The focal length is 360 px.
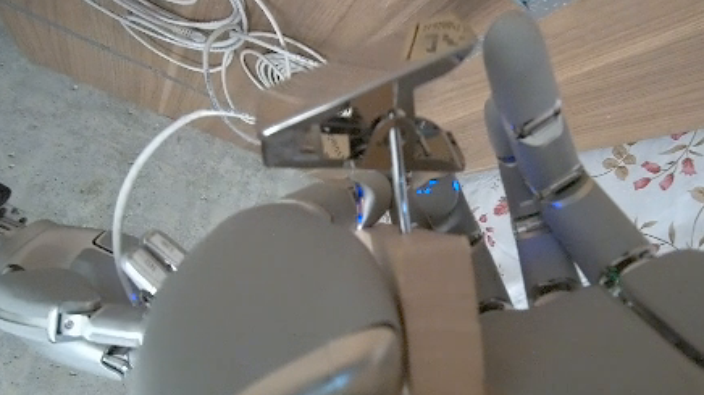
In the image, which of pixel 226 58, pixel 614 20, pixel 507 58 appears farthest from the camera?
pixel 226 58

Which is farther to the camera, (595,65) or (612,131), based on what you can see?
(612,131)

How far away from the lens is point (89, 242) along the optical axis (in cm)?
30.1

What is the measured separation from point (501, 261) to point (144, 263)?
20.39 inches

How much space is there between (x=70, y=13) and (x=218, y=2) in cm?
26.5

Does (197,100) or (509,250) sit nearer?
(509,250)

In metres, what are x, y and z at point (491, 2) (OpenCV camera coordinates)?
(0.128, -0.163, 0.319)

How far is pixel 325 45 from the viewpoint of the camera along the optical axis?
1.497ft

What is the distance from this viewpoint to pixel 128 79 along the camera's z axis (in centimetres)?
73.5

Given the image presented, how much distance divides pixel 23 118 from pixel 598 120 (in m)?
0.965

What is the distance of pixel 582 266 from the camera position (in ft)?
0.303

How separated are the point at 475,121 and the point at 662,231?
274 millimetres

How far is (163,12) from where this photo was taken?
484 millimetres

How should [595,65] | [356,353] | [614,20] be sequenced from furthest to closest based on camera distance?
[595,65], [614,20], [356,353]

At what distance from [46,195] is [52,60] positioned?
225 mm

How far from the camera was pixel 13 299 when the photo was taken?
24.0 centimetres

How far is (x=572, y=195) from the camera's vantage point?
0.097m

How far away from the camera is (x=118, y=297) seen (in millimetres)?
274

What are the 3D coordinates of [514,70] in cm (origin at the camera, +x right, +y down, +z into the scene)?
(4.1, -2.9, 8.7)

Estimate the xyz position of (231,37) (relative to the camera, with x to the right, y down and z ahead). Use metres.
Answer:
(-0.143, -0.180, 0.485)

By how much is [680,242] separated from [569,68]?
0.234 m

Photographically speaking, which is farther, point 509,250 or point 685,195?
point 509,250

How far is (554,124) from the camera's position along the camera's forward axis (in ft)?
0.305
